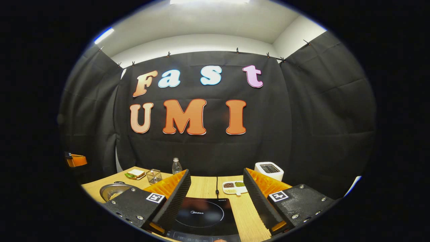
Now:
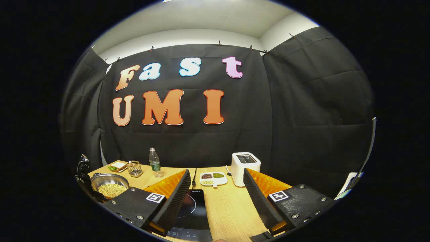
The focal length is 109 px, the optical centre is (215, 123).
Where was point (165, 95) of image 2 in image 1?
[187, 104]
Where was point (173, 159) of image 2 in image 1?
[195, 168]
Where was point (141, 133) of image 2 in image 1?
[161, 142]
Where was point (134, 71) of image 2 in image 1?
[152, 77]
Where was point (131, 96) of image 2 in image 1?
[151, 104]
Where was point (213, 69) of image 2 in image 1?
[234, 78]
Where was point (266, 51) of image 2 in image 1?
[283, 58]
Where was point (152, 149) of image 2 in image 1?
[175, 159]
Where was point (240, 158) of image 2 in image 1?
[263, 168]
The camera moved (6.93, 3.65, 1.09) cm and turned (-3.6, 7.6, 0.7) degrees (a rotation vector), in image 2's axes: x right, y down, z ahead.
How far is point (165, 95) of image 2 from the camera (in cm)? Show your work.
In image 1: (187, 104)
Lens distortion: too large to triangulate
Estimated depth ~ 82.6 cm
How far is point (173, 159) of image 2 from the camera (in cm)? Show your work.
In image 1: (195, 168)
Lens distortion: too large to triangulate
Estimated depth ~ 83.0 cm
